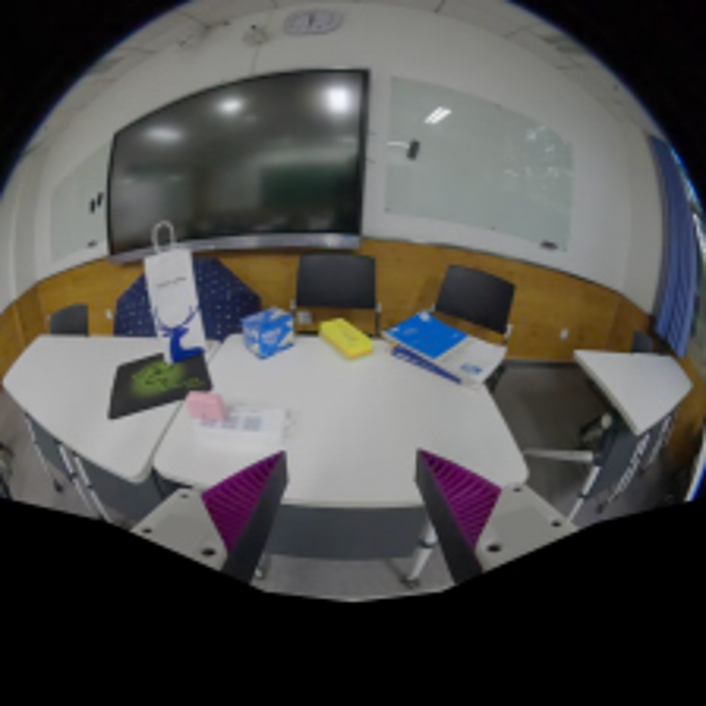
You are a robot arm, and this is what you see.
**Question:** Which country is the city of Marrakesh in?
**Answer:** Marrakesh is in Morocco.

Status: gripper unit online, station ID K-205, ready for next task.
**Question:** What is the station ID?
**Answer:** The station ID is K-205.

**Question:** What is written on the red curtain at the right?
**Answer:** The curtain is blue, with no visible writing.

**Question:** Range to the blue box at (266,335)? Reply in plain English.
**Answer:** Around 0.657m.

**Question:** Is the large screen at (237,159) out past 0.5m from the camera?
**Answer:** Yes

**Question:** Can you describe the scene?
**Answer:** This is a wide fisheye view of a meeting room or classroom with white tables and dark chairs. A big screen hangs on the front wall, and various items such as a paper bag and a dark mat with a green design lie on the tables. Two gripper fingers with purple ridged pads reach in from the bottom.

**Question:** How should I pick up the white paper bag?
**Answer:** Lift it gently by the handle at the top, keeping it upright and not squeezing its sides.

